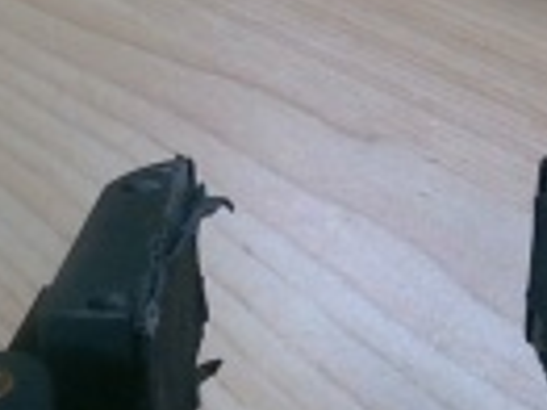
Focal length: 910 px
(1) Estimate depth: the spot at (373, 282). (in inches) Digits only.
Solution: 6.7
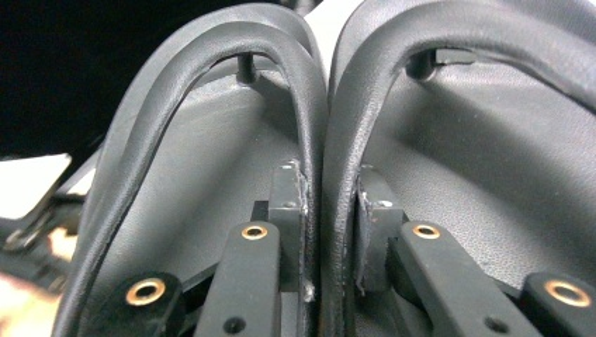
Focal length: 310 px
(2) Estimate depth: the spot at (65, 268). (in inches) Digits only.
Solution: 10.3
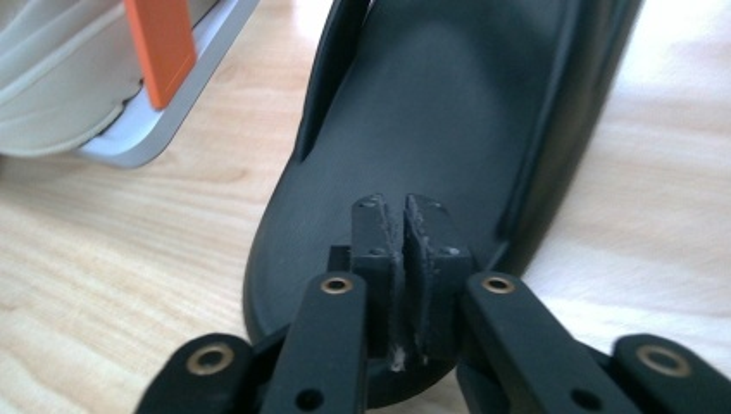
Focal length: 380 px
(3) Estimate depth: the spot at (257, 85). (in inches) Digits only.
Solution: 8.1
